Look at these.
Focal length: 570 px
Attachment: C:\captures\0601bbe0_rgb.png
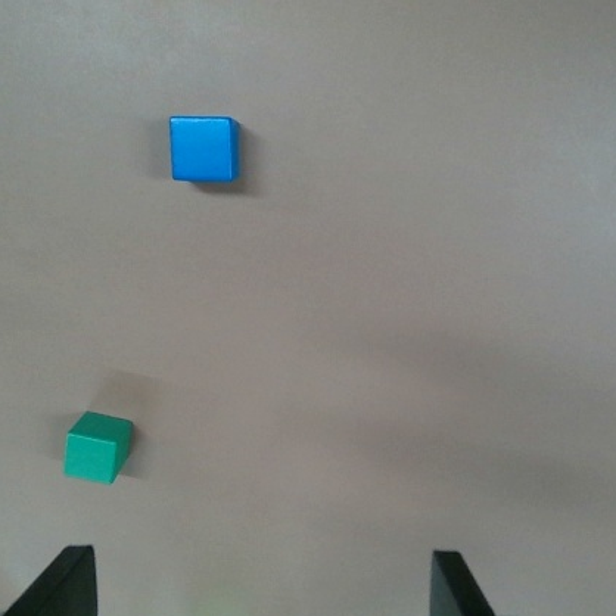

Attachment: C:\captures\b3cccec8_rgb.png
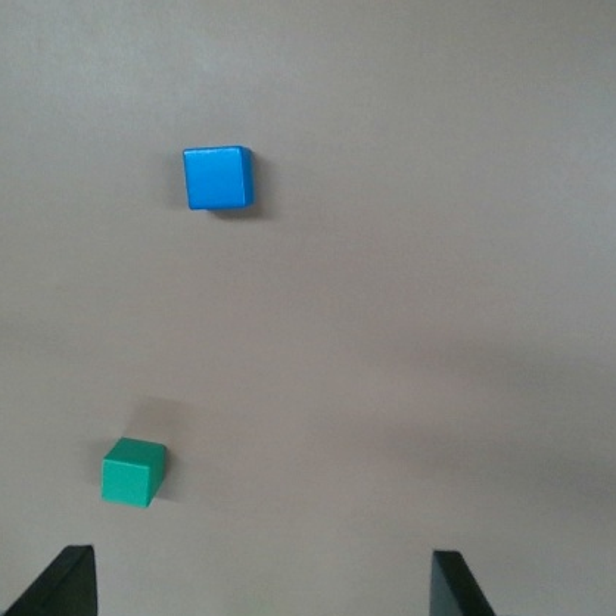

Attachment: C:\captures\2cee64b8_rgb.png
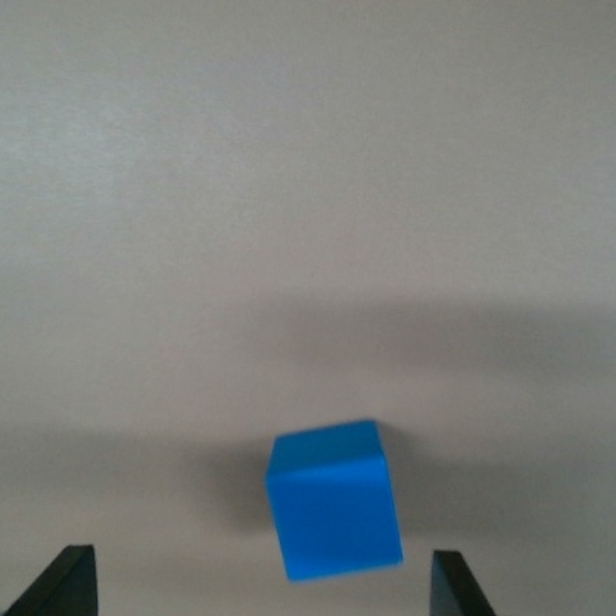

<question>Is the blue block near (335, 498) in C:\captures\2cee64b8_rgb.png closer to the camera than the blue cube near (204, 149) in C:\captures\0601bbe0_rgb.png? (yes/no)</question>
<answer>yes</answer>
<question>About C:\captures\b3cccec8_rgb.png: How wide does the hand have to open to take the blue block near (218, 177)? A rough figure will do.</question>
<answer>approx. 6 cm</answer>
